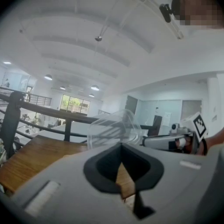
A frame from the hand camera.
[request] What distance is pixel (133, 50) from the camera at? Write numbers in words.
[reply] Two hundred sixteen centimetres
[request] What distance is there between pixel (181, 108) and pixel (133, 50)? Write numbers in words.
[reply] Three hundred fifty-three centimetres
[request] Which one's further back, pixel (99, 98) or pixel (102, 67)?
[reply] Pixel (99, 98)
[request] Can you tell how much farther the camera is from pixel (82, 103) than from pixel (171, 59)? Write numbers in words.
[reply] Five hundred eighty-two centimetres
